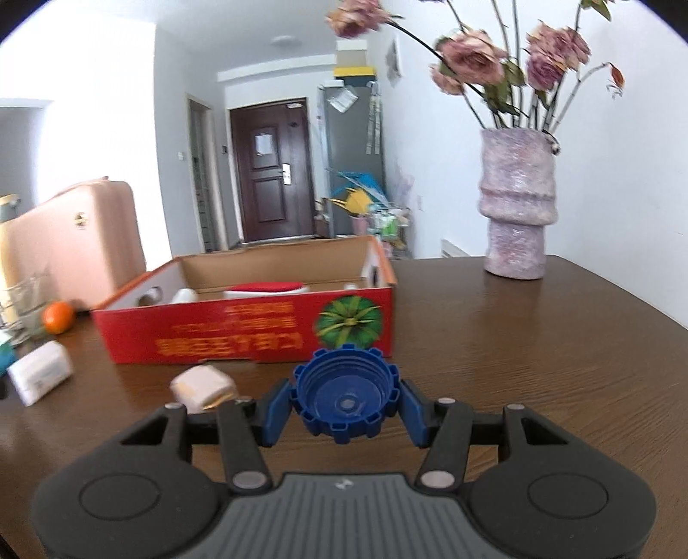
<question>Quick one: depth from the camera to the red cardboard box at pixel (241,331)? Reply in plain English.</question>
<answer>Seen from the camera, the red cardboard box at pixel (241,331) lies at a depth of 28.0 centimeters.</answer>
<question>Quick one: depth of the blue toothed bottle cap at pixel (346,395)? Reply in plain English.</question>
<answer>Seen from the camera, the blue toothed bottle cap at pixel (346,395) lies at a depth of 13.8 centimeters.</answer>
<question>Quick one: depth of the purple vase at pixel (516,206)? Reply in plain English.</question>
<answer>Seen from the camera, the purple vase at pixel (516,206) lies at a depth of 40.7 centimeters.</answer>
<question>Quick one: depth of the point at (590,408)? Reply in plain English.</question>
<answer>Seen from the camera, the point at (590,408) lies at a depth of 19.2 centimeters.</answer>
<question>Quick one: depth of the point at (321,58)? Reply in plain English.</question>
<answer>Seen from the camera, the point at (321,58) lies at a depth of 338.6 centimeters.</answer>
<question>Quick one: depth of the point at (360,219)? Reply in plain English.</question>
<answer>Seen from the camera, the point at (360,219) lies at a depth of 250.4 centimeters.</answer>
